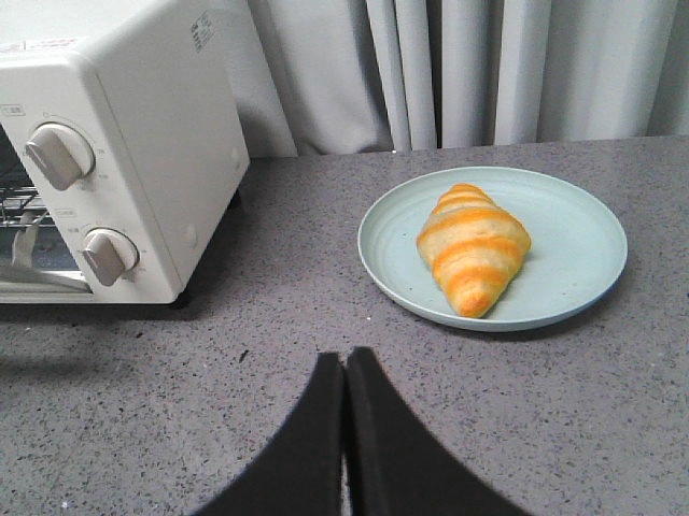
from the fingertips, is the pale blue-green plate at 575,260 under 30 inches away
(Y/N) Y
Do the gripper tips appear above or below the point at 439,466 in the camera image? above
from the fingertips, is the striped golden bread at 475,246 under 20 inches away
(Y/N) Y
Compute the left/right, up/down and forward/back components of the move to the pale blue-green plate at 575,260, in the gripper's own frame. right by 7.0 inches, down by 3.2 inches and forward by 10.8 inches
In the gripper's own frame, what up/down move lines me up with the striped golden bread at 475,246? down by 2.4 inches
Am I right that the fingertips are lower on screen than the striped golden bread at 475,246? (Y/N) Y
